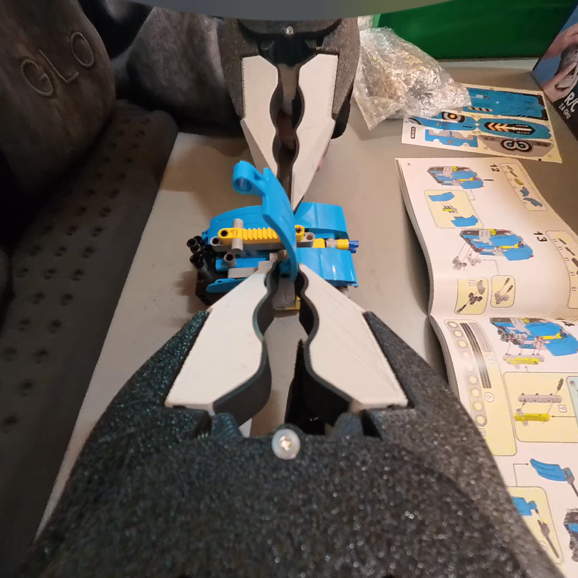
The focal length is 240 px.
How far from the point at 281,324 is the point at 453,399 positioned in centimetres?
14.4

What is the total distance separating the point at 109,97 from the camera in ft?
0.87

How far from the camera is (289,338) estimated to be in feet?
0.64

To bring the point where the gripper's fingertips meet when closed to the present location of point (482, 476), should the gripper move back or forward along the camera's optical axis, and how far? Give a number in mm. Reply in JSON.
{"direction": "back", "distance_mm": 102}

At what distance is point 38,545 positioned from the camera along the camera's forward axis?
4.2 centimetres

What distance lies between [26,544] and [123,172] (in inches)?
11.20

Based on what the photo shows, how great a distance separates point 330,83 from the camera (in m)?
0.16

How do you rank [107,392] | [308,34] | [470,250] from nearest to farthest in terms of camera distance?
[308,34] → [107,392] → [470,250]

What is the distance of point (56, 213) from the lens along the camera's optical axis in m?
0.22

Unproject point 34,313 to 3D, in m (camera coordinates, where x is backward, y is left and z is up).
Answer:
(-0.185, 0.194, -0.018)

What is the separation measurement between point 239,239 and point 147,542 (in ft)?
0.45

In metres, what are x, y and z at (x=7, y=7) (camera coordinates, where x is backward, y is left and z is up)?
(-0.179, 0.208, 0.208)

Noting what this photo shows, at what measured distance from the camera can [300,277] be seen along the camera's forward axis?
0.12 metres

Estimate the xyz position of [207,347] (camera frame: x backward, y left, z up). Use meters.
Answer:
(-0.079, 0.027, -0.019)

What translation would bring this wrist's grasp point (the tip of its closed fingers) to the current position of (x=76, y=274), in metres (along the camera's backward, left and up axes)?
(-0.046, 0.173, -0.003)

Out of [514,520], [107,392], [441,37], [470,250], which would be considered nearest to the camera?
[514,520]

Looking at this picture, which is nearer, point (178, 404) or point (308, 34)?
point (178, 404)

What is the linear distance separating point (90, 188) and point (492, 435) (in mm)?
383

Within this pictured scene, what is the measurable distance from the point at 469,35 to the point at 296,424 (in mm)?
507

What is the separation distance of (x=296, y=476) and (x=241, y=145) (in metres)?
0.32

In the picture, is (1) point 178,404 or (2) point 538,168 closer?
(1) point 178,404

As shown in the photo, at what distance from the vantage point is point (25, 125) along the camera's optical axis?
0.642ft

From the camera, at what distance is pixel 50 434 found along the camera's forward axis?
6.31 inches

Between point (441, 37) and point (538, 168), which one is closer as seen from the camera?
point (538, 168)

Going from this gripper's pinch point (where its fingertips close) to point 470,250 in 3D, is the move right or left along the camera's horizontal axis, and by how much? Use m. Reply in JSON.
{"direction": "right", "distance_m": 0.152}

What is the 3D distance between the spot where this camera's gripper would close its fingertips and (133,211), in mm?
177

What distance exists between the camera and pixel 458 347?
0.17 metres
